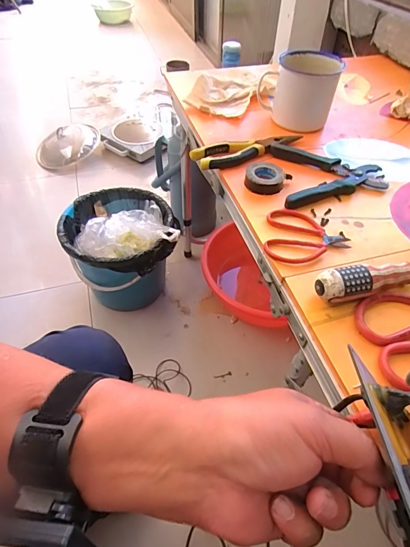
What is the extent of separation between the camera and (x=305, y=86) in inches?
21.50

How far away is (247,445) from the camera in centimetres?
18.5

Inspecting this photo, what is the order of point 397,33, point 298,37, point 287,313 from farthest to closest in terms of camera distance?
1. point 298,37
2. point 397,33
3. point 287,313

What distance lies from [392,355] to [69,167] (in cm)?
145.0

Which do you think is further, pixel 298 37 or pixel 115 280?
pixel 298 37

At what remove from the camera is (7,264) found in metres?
1.133

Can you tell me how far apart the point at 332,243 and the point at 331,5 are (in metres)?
0.835

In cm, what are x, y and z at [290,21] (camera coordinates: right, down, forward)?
(23.6, -69.4, 95.8)

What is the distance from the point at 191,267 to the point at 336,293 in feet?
2.600

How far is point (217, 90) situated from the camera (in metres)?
0.651

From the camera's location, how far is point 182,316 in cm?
98.2

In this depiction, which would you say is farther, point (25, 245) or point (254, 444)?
point (25, 245)

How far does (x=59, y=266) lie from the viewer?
3.667 ft

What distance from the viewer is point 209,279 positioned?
90.5 cm

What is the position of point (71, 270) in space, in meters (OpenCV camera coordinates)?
(-0.417, -0.011, 1.088)

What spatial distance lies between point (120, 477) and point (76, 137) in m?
1.492

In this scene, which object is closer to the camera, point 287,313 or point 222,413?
point 222,413

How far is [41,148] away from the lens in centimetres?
156.0

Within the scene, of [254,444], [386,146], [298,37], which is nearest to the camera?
[254,444]

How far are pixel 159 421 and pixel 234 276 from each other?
1.666 m

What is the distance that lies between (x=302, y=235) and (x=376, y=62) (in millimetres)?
623

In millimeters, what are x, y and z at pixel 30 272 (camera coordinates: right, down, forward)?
(-557, -4, 1112)

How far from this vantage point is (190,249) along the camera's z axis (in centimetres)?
113.1
